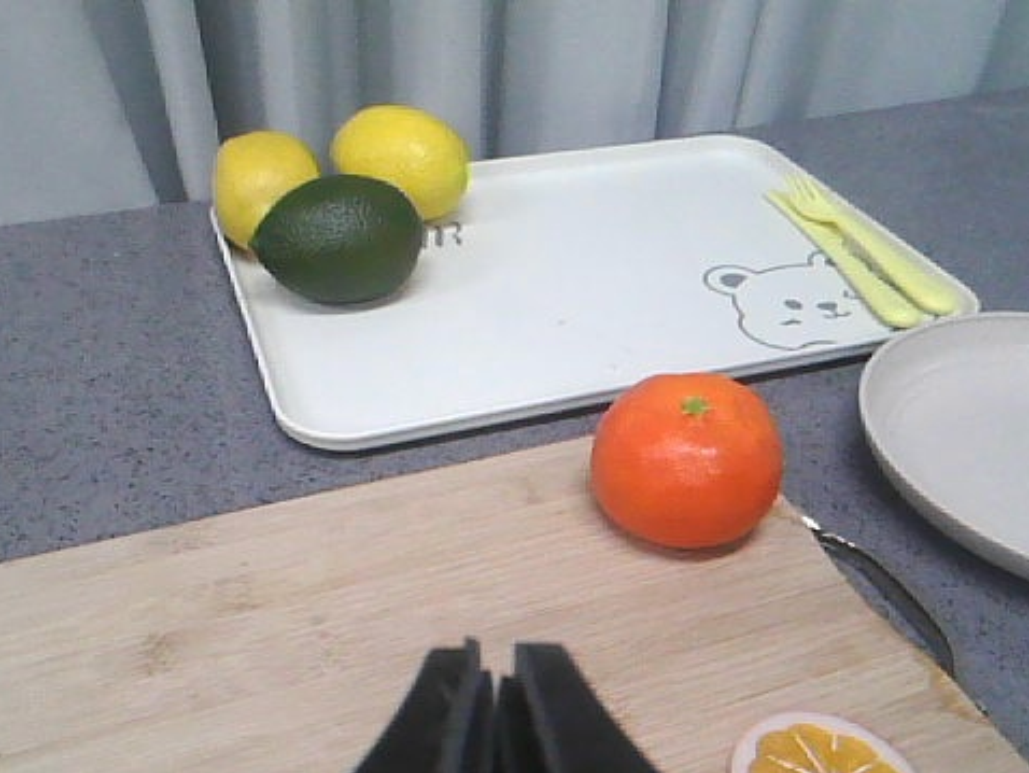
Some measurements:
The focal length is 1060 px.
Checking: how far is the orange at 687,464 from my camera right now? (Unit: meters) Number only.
0.374

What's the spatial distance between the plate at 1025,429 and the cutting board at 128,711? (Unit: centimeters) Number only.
40.2

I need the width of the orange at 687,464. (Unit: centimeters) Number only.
6.9

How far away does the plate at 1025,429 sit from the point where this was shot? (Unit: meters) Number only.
0.490

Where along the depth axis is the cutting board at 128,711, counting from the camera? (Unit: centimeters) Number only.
33.6

